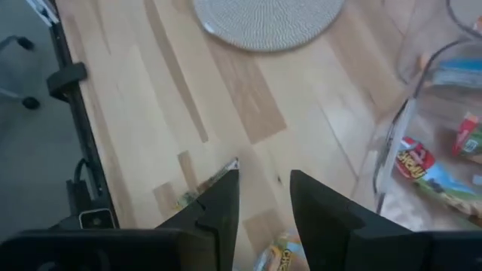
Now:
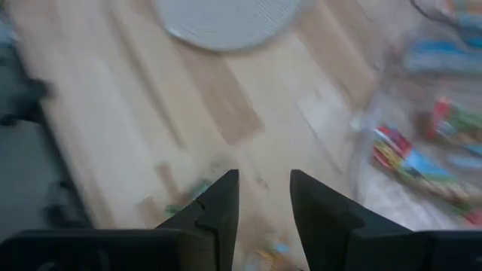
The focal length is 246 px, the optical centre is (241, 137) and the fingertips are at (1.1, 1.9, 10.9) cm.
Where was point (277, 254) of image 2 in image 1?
[289, 251]
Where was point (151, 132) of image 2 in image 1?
[176, 121]
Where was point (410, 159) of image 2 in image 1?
[432, 172]
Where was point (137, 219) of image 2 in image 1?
[154, 203]
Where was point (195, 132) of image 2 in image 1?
[220, 125]
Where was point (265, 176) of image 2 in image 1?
[282, 175]
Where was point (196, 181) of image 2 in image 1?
[216, 172]
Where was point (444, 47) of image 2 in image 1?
[476, 65]
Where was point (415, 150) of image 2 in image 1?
[438, 164]
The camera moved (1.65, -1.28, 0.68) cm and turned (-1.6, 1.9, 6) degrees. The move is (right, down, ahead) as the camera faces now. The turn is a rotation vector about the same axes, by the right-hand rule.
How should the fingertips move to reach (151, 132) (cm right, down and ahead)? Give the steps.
In image 1: (176, 121)
Lens distortion: small, but the parallax is too slight for a reliable depth
Estimated depth ≈ 29.7 cm
Right of the camera = (x - centre x) * depth / focal length = (151 - 241) * 29.7 / 246 = -10.9 cm
Down from the camera = (y - centre y) * depth / focal length = (132 - 137) * 29.7 / 246 = -0.6 cm
From the fingertips = (right, down, depth) - fingertips = (-10.9, -0.6, 29.7) - (1.1, 1.9, 10.9) = (-12.0, -2.5, 18.8) cm
Would closing now pinch that exact spot? no
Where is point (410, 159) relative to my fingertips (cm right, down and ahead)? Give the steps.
In image 1: (432, 172)
Lens distortion: small
With the camera's turn undone = (432, 172) rotated by (1.6, -1.9, -6) degrees = (421, 145)
Parallax in y = 145 - 159 = -14 px
Pixels from centre = 145 - 137 = 8 px
Depth = (focal length * move down - pixels from centre * move ahead) / parallax = (246 * (-1.28) - 8 * 0.68) / (-14) = (-314.88 - 5.44) / (-14) = -320.32 / (-14) = 22.9 cm
Right of the camera ≈ 15.9 cm
Down from the camera ≈ 2.2 cm
From the fingertips = (right, down, depth) - fingertips = (15.9, 2.2, 22.9) - (1.1, 1.9, 10.9) = (14.8, 0.3, 12.0) cm
Would closing now pinch that exact spot? no
